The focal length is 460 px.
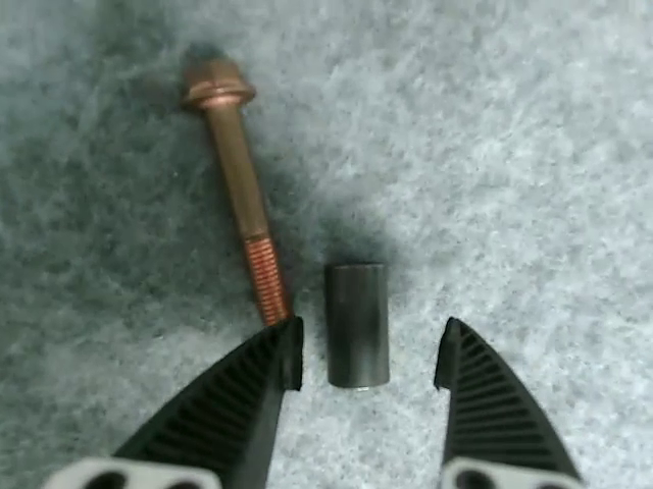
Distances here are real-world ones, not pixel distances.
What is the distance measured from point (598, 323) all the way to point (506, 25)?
9.7cm

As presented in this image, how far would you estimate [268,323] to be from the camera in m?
0.128

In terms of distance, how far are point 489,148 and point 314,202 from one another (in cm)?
5.6

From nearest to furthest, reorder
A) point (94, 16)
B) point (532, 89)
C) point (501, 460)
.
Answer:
point (501, 460), point (94, 16), point (532, 89)

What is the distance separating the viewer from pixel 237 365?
10.2 centimetres

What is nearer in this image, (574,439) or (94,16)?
(94,16)

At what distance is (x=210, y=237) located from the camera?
0.127 m

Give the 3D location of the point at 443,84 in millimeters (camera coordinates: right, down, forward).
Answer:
(31, -48, 136)

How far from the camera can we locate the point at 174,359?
0.126 meters

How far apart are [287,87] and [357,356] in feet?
0.252

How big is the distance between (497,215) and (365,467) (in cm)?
8.5

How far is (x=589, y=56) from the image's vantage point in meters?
0.145

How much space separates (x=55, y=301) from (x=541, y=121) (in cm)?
14.7

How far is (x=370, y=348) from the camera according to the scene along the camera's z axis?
0.404 feet

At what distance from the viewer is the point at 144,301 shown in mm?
124

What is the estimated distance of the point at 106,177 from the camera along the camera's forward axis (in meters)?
0.121

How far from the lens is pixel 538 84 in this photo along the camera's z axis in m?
0.141

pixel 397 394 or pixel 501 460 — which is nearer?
pixel 501 460

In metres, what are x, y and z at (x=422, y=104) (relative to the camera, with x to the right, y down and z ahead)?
(0.025, -0.041, 0.136)

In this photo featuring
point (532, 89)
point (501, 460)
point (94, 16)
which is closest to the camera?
point (501, 460)

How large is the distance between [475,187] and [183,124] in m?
0.086

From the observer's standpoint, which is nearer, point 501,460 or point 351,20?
point 501,460

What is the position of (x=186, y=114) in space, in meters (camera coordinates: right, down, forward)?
(-0.041, -0.035, 0.125)
